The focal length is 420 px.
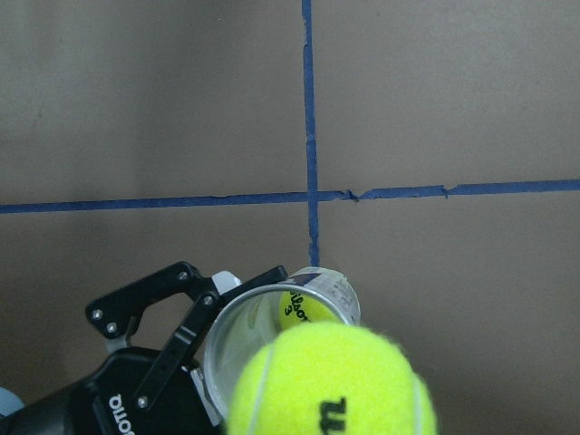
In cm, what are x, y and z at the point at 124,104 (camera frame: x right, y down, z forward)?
(-18.8, -12.6, 47.2)

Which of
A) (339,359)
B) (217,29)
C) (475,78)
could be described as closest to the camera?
(339,359)

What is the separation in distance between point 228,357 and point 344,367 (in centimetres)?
11.7

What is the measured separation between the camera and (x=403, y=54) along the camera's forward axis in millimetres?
419

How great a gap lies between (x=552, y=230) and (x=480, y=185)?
0.073m

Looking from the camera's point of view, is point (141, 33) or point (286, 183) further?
point (141, 33)

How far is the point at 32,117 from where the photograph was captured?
494mm

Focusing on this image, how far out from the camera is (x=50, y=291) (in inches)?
18.28

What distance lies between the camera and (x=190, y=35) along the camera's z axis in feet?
1.529

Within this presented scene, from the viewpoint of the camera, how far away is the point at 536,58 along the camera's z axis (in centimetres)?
39.5

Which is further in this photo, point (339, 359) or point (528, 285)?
point (528, 285)

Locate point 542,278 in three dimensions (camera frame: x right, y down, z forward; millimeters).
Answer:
(224, 56, 374)

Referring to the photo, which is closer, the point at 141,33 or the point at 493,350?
the point at 493,350

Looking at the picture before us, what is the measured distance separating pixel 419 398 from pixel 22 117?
21.28 inches

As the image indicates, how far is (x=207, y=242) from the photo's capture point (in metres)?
0.436

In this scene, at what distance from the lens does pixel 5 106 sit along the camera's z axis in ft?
1.649

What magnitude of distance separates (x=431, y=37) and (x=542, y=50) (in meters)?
0.102

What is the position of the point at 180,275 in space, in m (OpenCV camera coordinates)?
(-0.061, 0.033, 0.233)

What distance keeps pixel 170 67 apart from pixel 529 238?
406 mm

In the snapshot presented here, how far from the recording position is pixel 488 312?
37.9 cm

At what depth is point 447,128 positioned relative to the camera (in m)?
0.403

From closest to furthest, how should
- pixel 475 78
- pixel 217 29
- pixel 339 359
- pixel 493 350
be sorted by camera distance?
pixel 339 359 < pixel 493 350 < pixel 475 78 < pixel 217 29

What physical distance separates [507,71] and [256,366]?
0.382 meters
